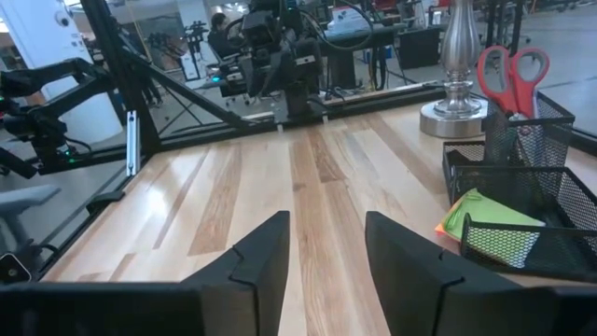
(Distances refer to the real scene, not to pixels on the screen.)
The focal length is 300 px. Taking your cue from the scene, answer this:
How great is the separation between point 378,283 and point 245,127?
0.652m

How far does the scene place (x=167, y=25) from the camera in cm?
227.9

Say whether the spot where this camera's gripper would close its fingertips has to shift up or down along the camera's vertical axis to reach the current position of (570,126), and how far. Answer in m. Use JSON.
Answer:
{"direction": "up", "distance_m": 0.060}

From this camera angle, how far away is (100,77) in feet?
2.181

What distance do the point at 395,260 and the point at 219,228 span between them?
0.351 metres

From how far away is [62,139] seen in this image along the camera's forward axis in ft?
2.221

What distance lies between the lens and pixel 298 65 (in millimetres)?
533

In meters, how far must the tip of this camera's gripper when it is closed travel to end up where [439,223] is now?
0.276

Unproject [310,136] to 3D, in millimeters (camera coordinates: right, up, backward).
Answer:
(22, 70, -644)

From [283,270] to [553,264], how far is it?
11.29 inches

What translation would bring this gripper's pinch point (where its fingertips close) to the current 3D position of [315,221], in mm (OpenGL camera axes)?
(9, -46, -272)

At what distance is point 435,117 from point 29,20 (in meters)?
2.745

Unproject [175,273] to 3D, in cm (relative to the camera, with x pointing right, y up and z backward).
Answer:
(-13.9, -11.6, -33.8)

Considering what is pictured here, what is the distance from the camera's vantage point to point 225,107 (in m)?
0.706

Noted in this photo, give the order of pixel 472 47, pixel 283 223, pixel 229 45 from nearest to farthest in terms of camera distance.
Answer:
1. pixel 283 223
2. pixel 472 47
3. pixel 229 45

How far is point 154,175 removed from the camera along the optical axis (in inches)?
23.63

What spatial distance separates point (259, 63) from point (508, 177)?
0.413m

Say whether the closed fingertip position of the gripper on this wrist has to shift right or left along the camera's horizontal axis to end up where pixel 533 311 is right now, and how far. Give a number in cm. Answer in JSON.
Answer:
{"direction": "right", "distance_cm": 2.0}

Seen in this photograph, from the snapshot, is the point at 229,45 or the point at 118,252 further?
the point at 229,45

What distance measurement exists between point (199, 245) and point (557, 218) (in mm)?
399

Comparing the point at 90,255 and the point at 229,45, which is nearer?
the point at 90,255

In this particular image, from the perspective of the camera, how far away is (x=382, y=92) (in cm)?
75.7

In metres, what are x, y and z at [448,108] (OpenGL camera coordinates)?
(0.266, 0.109, -0.540)

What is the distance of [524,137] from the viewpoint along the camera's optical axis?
1.012ft

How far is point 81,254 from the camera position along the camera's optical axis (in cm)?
40.1

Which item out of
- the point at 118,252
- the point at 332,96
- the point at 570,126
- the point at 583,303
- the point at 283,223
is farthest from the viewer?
the point at 332,96
